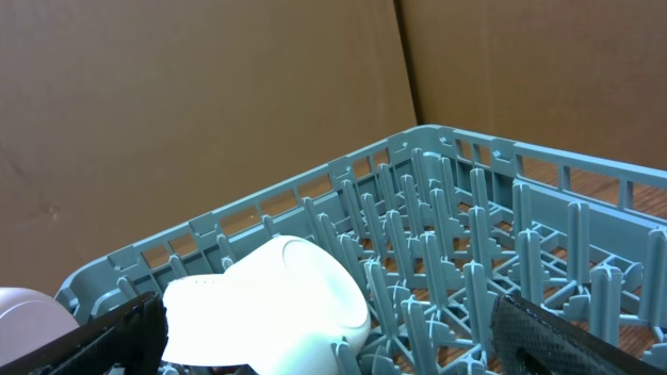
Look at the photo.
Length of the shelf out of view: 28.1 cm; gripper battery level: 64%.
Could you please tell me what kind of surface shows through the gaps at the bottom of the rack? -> A brown surface that looks like wood shows through the gaps.
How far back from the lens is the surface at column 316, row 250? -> The camera is 0.274 metres from the surface at column 316, row 250.
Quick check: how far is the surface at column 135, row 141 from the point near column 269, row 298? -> Approximately 0.423 metres.
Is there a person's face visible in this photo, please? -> No, there isn't.
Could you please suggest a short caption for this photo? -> White item in a blue-green dish rack
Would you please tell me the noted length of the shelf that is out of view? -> 28.1 cm
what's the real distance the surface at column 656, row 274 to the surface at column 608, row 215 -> Looks like 0.077 metres.
